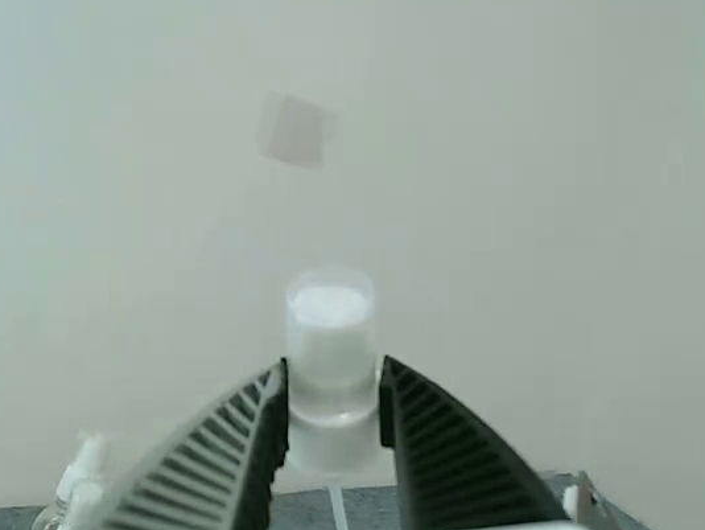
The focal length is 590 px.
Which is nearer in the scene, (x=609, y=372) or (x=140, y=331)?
(x=140, y=331)

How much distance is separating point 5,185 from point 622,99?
0.692m

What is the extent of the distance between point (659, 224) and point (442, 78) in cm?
41.2

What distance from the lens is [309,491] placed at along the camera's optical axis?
26.76 inches

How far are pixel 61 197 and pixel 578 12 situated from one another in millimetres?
595

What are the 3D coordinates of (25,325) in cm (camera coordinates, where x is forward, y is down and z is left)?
(50.2, 5.1, 27.2)

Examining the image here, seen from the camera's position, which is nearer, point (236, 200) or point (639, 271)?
point (236, 200)

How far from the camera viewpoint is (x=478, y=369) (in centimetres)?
76.2

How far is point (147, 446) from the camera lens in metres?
0.575

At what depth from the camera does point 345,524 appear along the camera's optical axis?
632 mm

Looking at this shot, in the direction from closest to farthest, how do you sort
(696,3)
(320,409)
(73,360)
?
(320,409), (73,360), (696,3)

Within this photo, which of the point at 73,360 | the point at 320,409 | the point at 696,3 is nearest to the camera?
the point at 320,409

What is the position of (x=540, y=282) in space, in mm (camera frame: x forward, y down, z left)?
(777, 23, -247)

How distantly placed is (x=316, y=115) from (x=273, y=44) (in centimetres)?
7.4

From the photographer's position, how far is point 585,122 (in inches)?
29.34

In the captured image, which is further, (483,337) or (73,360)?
(483,337)

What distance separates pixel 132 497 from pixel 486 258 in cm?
66.8

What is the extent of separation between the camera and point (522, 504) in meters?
0.085

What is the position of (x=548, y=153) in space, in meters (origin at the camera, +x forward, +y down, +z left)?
(0.730, -0.136, -0.241)

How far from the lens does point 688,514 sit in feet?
2.435

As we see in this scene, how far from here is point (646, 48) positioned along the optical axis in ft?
2.405

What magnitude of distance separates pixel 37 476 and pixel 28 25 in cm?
37.7

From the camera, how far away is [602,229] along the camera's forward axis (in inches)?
31.59
